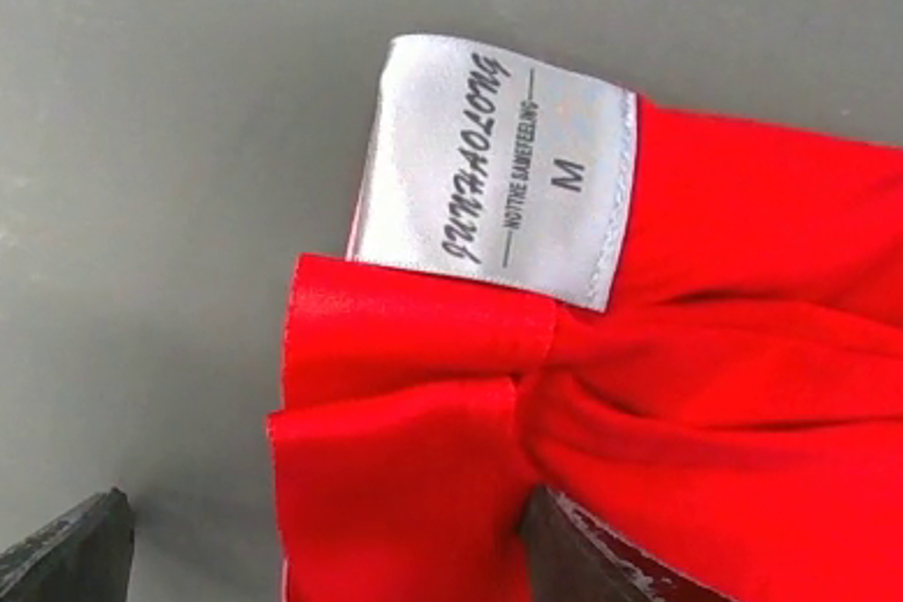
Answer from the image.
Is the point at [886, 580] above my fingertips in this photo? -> No.
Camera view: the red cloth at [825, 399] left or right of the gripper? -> From what I can see, right.
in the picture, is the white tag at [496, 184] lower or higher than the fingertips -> The white tag at [496, 184] is higher in the picture.
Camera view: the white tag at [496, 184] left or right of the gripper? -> From what I can see, right.
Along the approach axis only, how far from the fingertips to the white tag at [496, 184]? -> 0.019 m.
